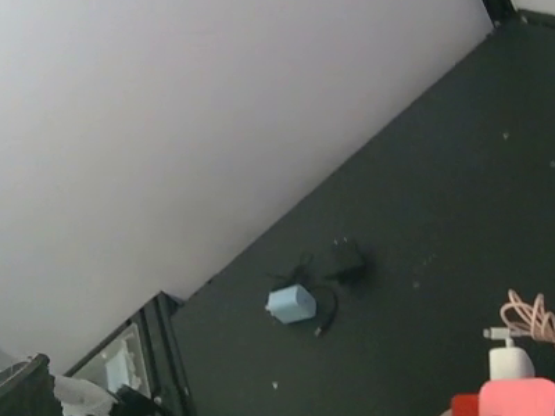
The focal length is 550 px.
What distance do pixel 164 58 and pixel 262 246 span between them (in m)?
0.306

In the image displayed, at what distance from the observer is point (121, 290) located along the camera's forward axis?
0.898m

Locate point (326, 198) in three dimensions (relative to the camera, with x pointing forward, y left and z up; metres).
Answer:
(0.807, -0.074, 0.014)

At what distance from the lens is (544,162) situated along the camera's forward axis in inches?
23.75

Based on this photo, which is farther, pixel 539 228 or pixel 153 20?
pixel 153 20

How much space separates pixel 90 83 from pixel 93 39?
0.196ft

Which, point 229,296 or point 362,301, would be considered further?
point 229,296

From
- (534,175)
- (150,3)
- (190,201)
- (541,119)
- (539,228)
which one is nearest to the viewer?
(539,228)

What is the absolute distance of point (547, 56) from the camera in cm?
71.4

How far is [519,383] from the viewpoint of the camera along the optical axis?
1.204 feet

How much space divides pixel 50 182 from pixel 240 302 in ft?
1.054

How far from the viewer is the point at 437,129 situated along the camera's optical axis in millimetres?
756

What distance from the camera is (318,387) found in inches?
23.60

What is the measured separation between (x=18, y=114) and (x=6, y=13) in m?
0.129

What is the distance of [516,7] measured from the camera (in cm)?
85.8

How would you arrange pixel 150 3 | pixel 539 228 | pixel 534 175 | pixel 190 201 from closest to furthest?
pixel 539 228
pixel 534 175
pixel 150 3
pixel 190 201

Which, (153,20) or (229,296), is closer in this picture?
(153,20)

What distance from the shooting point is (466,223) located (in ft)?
2.027

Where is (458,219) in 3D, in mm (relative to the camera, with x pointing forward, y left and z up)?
(628, -212, -14)

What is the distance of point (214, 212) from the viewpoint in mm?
886

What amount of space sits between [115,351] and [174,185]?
0.286m

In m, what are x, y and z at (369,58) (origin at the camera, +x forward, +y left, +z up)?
(0.855, -0.147, 0.237)

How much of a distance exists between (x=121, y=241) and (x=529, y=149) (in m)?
0.600
